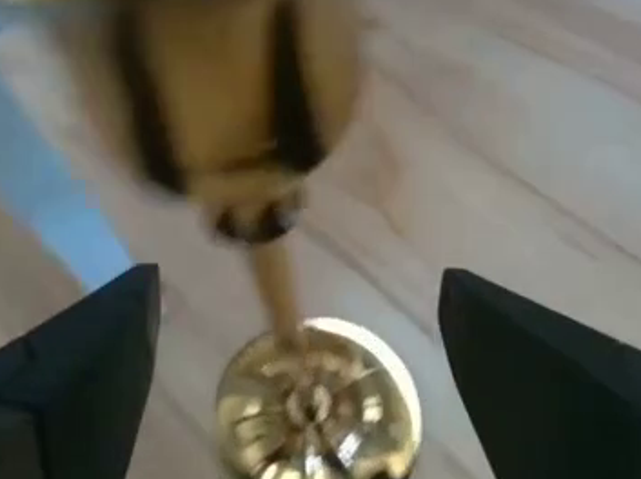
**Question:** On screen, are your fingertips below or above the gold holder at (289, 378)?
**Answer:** In the photo, the fingertips are above the gold holder at (289, 378).

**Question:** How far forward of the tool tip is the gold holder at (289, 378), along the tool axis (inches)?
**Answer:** Roughly 2.5 in ahead of the tips.

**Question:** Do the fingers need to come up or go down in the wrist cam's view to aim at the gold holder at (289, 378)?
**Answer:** It's down.

